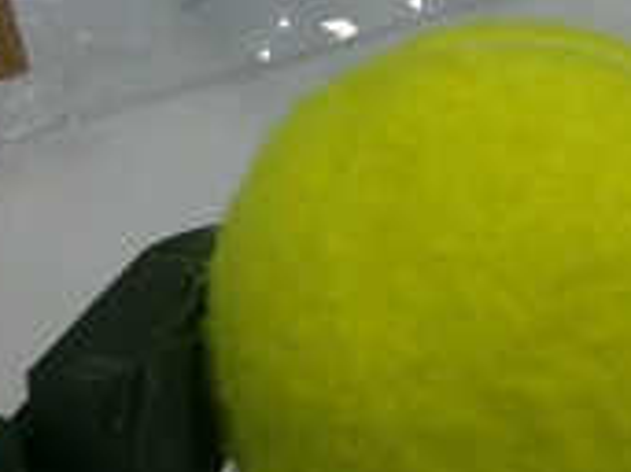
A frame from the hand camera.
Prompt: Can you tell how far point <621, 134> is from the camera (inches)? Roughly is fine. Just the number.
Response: 3

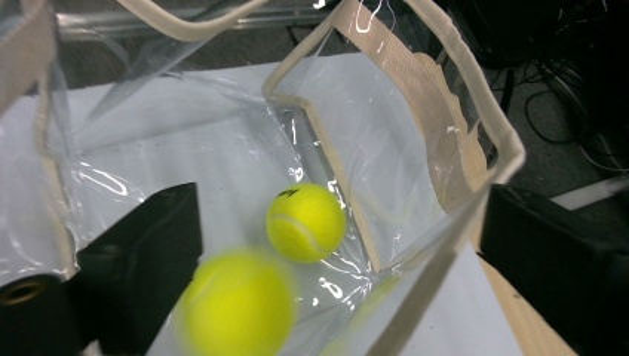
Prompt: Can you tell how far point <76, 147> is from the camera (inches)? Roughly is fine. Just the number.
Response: 11

